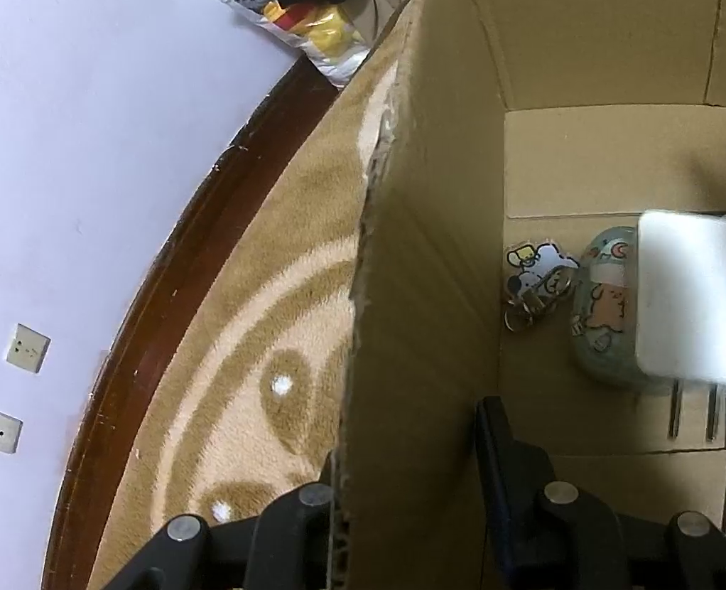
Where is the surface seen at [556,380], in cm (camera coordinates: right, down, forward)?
(6.8, 3.1, 14.3)

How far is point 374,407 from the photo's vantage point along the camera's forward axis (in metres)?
0.07

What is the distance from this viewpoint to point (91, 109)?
2.312 ft

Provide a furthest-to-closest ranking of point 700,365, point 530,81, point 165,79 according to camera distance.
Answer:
point 165,79 → point 530,81 → point 700,365

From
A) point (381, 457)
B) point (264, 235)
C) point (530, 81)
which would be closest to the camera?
point (381, 457)

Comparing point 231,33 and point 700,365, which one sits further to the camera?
point 231,33

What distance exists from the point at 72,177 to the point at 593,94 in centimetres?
90.8

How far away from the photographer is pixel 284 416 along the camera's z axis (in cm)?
21.0

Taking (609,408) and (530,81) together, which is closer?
(609,408)

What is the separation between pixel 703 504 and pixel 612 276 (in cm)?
8.7

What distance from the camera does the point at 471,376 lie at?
0.12m

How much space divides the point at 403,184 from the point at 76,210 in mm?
919

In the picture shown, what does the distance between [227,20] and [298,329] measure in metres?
0.95

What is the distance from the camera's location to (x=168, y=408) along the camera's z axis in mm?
254

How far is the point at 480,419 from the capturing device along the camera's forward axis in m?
0.11

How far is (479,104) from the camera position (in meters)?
0.15

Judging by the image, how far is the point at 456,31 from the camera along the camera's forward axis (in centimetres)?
12.5

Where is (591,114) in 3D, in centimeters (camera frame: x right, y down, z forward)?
(10.9, -9.0, 18.1)

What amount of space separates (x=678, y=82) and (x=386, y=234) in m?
0.18

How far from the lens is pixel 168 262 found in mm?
962

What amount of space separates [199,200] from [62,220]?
1.132 ft

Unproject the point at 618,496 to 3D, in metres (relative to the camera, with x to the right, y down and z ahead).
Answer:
(0.083, 0.069, 0.117)

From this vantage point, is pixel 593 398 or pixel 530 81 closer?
pixel 593 398
